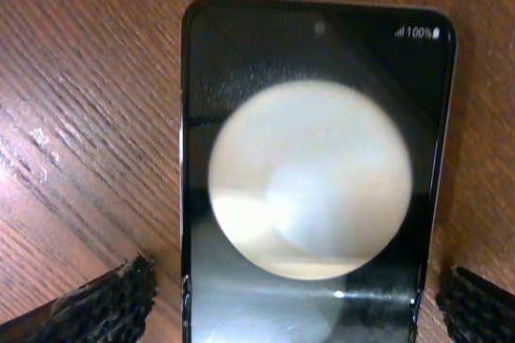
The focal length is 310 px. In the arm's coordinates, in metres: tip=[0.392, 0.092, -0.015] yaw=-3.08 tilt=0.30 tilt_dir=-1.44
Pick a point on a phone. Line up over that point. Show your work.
Phone: at (324, 71)
Where the gripper would land: (299, 281)
Offset right in the image ≈ 0.006 m
Offset up in the image ≈ 0.062 m
Image right, in the arm's axes = (cos(yaw), sin(yaw)) = (cos(-3.08), sin(-3.08)) = (-0.998, -0.062)
Image up, in the arm's axes = (-sin(yaw), cos(yaw)) = (0.062, -0.998)
Move = offset right * image right + offset up * image up = 0.006 * (-0.998, -0.062) + 0.062 * (0.062, -0.998) = (-0.002, -0.062) m
New position = tip + move = (0.392, 0.092) + (-0.002, -0.062) = (0.390, 0.030) m
Length of the move = sqrt((-0.002)^2 + (-0.062)^2) = 0.062 m
Lined up to begin with (within 0.02 m)? 0.062 >= 0.02, so no
